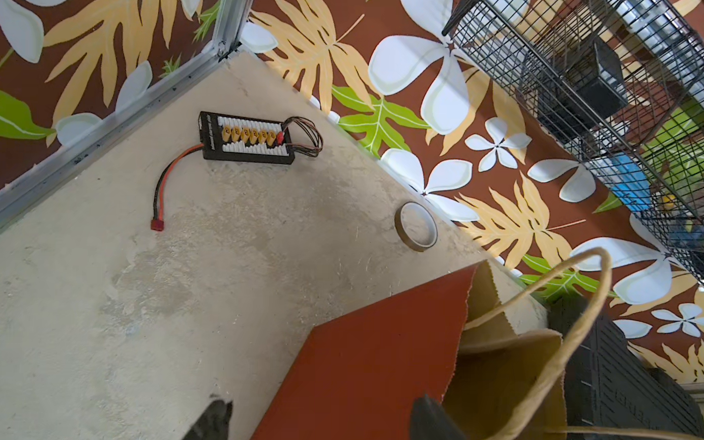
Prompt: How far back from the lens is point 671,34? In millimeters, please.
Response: about 410 millimeters

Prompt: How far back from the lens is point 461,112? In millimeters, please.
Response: about 586 millimeters

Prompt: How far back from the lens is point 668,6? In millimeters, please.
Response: about 397 millimeters

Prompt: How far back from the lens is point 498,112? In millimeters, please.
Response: about 566 millimeters

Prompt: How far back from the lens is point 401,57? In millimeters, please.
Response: about 562 millimeters

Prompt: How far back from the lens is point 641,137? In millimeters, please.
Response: about 516 millimeters

